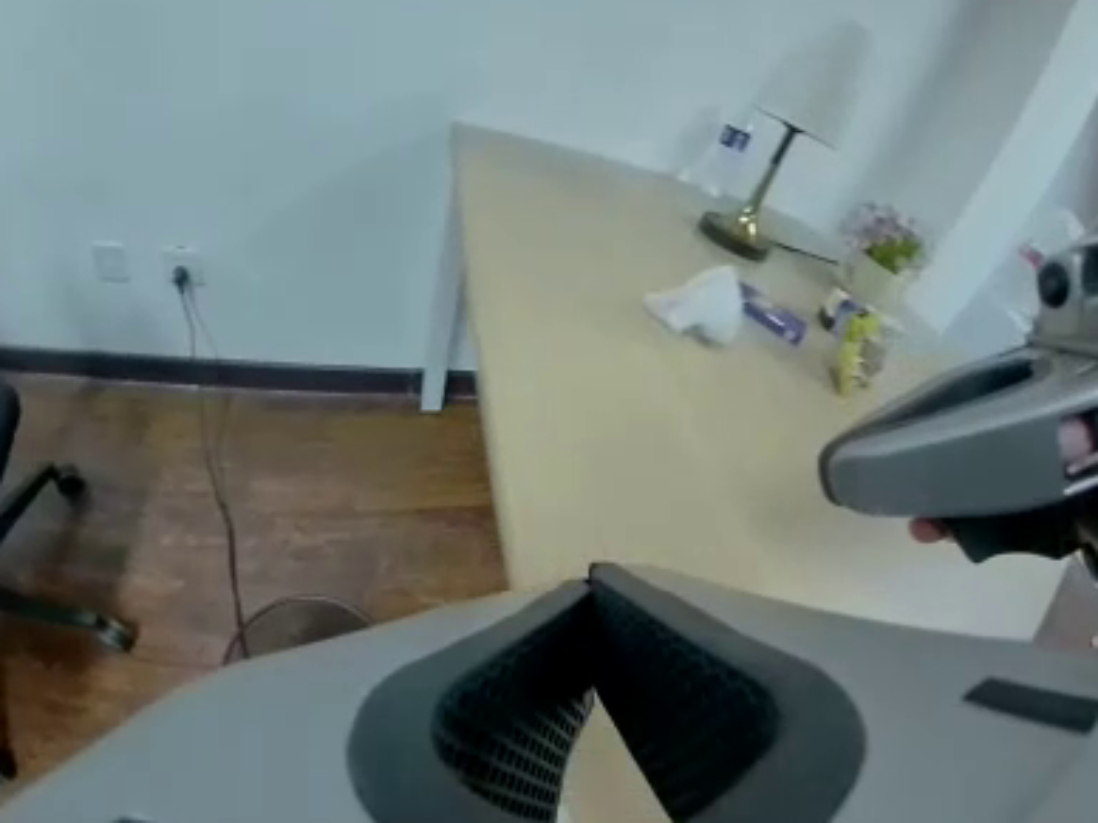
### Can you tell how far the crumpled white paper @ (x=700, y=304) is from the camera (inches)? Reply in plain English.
The depth of the crumpled white paper @ (x=700, y=304) is 13.5 inches.

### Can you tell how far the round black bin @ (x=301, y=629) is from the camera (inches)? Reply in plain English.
The depth of the round black bin @ (x=301, y=629) is 25.1 inches.

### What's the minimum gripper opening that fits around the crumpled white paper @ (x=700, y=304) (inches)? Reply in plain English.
The crumpled white paper @ (x=700, y=304) has a width of 2.7 inches.

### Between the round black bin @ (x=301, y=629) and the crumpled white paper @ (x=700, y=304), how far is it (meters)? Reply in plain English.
The estimated distance from the round black bin @ (x=301, y=629) to the crumpled white paper @ (x=700, y=304) is 0.892 meters.

